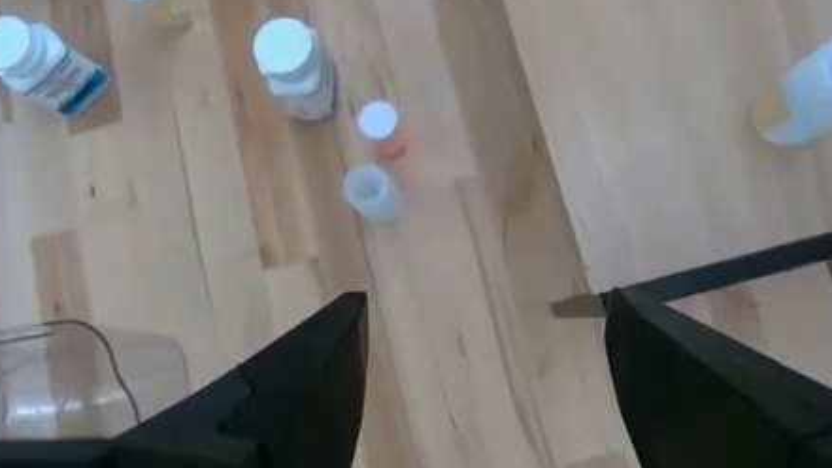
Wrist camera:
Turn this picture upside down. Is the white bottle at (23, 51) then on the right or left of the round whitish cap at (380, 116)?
right
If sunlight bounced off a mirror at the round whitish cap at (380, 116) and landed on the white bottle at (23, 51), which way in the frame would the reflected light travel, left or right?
left
